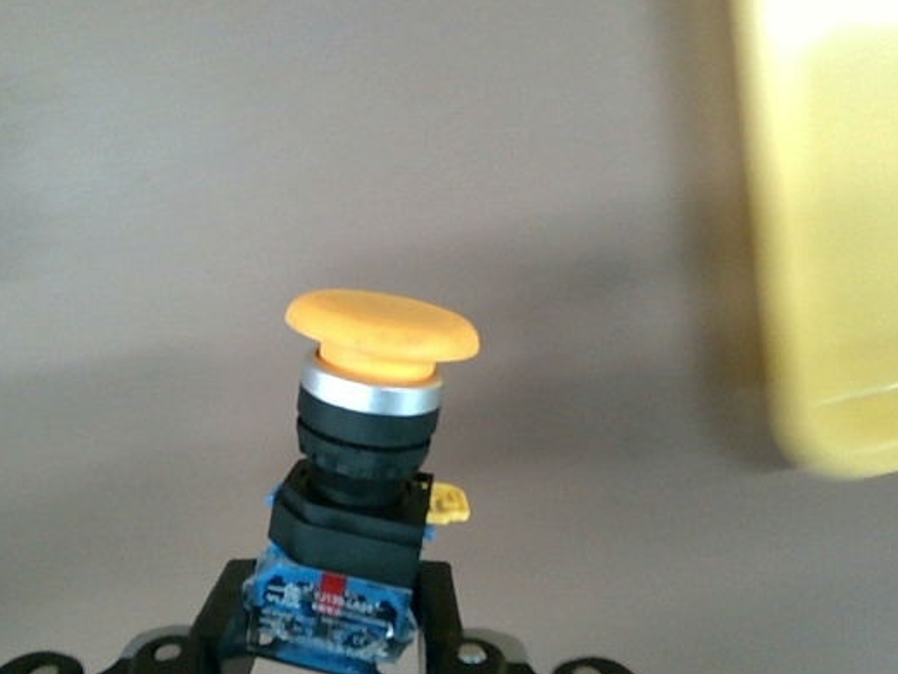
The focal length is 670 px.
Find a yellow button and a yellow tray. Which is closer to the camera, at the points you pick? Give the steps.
Yellow button: at (378, 337), depth ≈ 13.2 cm
Yellow tray: at (831, 12), depth ≈ 25.9 cm
Depths: 13.2 < 25.9
Closer to the camera: yellow button
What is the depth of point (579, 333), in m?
0.29
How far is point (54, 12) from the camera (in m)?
0.26
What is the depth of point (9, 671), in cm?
10.8
